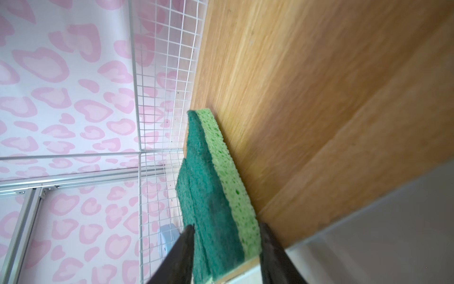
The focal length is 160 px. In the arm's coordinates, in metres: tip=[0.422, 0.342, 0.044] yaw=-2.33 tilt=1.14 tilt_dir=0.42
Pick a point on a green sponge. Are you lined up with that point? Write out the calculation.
Green sponge: pixel (216, 207)
Spot straight below the gripper: (230, 232)
Gap right in the image ~ -0.015 m
Gap up in the image ~ 0.009 m
Image right, in the arm's axes = (cos(yaw), sin(yaw)) = (cos(-2.33), sin(-2.33)) = (-0.688, -0.725)
Image up, in the arm's axes = (-sin(yaw), cos(yaw)) = (0.725, -0.688)
Move = gap right * image right + gap up * image up = -0.015 * (-0.688, -0.725) + 0.009 * (0.725, -0.688) = (0.017, 0.005) m
New position = tip + move = (0.422, 0.342) + (0.017, 0.005) = (0.439, 0.347) m
Length of the move = sqrt(0.017**2 + 0.005**2) = 0.018 m
Lined up (within 0.02 m)? 0.018 < 0.02, so yes
